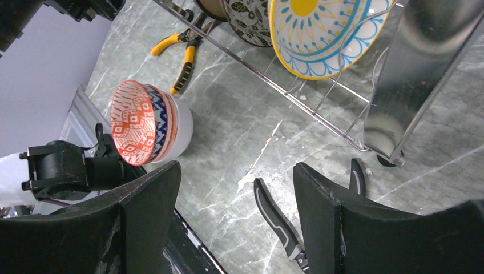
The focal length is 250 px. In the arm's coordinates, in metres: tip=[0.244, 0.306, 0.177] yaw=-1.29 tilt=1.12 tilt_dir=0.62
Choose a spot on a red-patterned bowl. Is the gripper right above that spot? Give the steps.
Red-patterned bowl: pixel (133, 122)
Spot straight below the gripper: (322, 169)
Offset right in the picture ≈ -0.271 m
Offset up in the picture ≈ 0.073 m
Picture right, in the arm's axes = (cos(yaw), sin(yaw)) = (cos(-1.29), sin(-1.29)) = (0.277, -0.961)
Picture up, in the arm's axes = (-sin(yaw), cos(yaw)) = (0.961, 0.277)
Move = offset right × picture right + offset up × picture up = -0.271 × (0.277, -0.961) + 0.073 × (0.961, 0.277) = (-0.005, 0.281) m
Target = tip + move = (0.244, 0.306) + (-0.005, 0.281) = (0.239, 0.587) m
Length of the move = √((-0.005)² + 0.281²) = 0.281 m
Lined up (within 0.02 m)? 0.281 ≥ 0.02, so no
